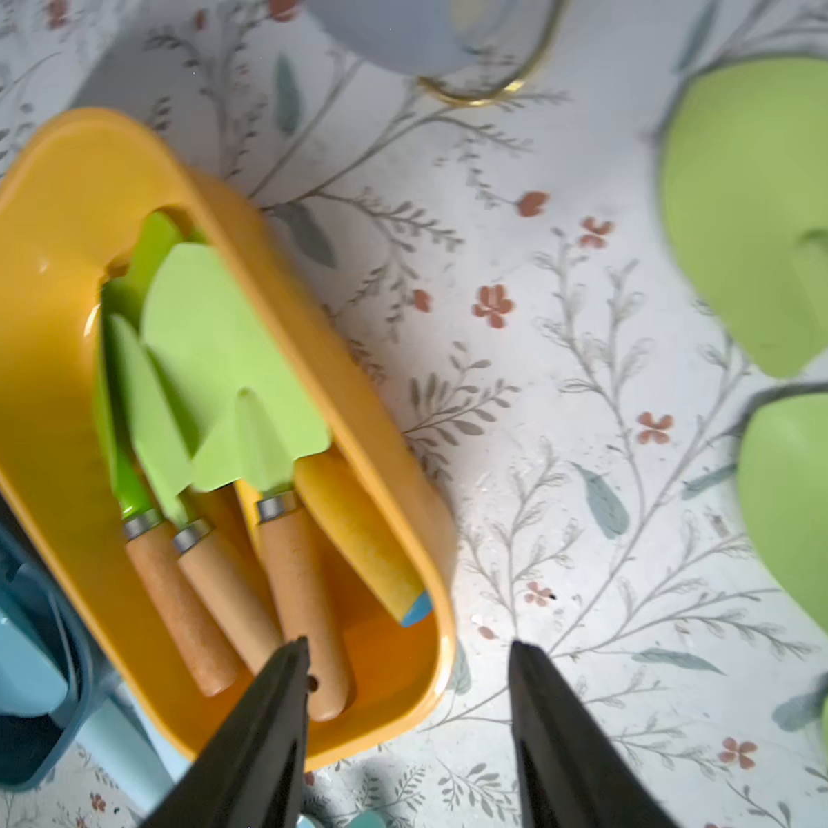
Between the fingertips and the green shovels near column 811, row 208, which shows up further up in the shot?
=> the green shovels near column 811, row 208
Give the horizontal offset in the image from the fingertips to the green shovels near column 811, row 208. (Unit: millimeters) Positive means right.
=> +134
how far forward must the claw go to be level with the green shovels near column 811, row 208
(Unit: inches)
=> 4.3
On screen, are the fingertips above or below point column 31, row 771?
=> above
